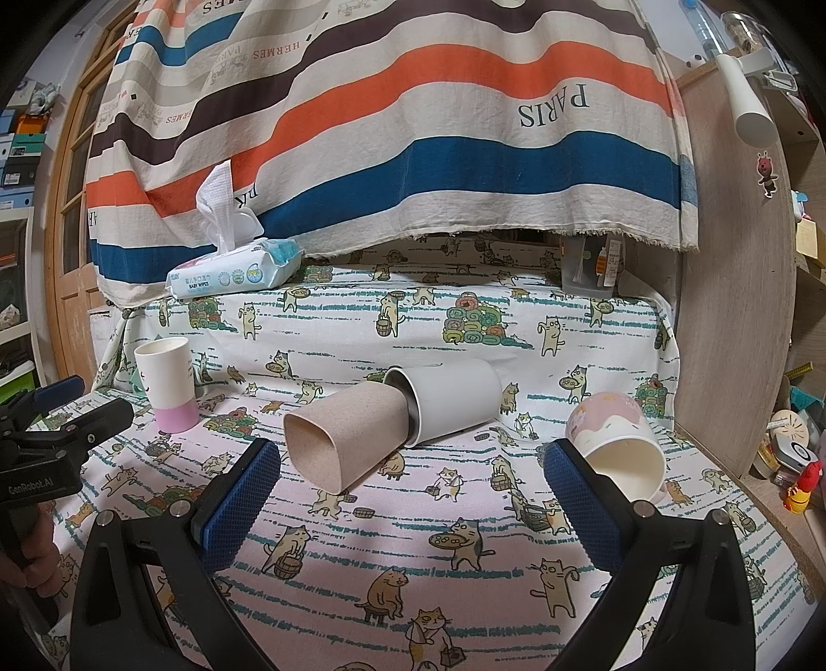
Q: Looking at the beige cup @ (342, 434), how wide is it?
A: That'd be about 2.9 inches.
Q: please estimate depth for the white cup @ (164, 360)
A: Approximately 10.8 inches.
